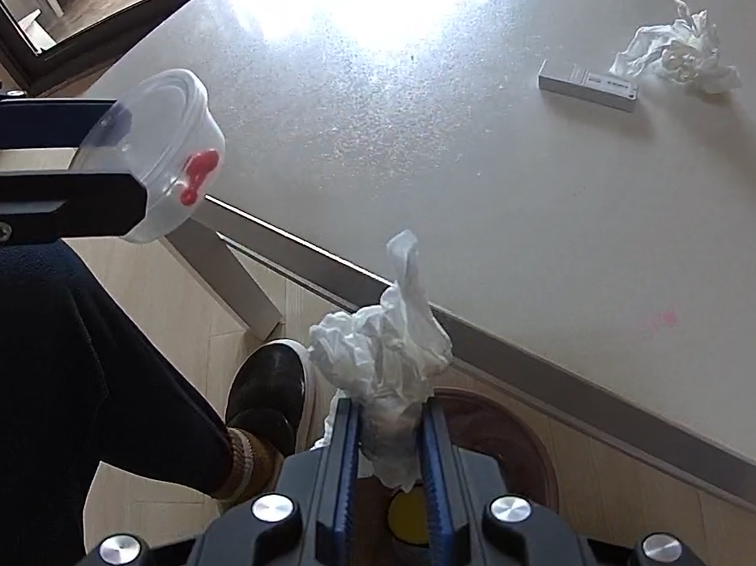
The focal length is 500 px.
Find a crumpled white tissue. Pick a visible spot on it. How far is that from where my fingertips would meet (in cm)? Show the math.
Where the fingertips would meet: pixel (386, 430), depth ~ 12.9 cm
Crumpled white tissue: pixel (382, 351), depth ~ 11.6 cm
Ahead = object depth - fingertip depth = 11.6 - 12.9 = -1.3 cm
Right of the fingertips ~ -0.1 cm
Down from the fingertips ~ -2.3 cm
Distance = sqrt(ahead**2 + right**2 + down**2) = sqrt((-1.3)**2 + (-0.1)**2 + (-2.3)**2) = 2.6 cm
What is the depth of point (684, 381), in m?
0.17
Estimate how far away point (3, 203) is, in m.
0.09
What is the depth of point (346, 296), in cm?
24.6
